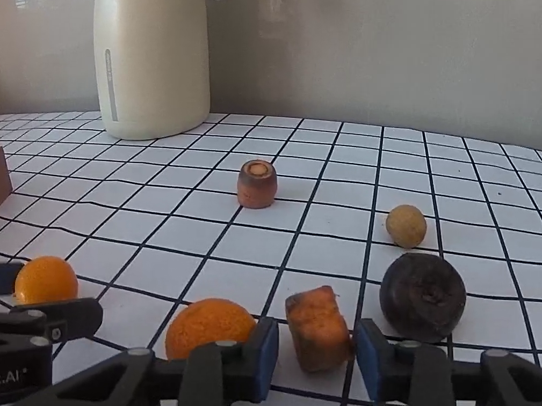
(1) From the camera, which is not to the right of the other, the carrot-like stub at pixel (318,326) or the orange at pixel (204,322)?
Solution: the orange
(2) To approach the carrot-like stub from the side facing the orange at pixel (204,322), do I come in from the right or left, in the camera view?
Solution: left
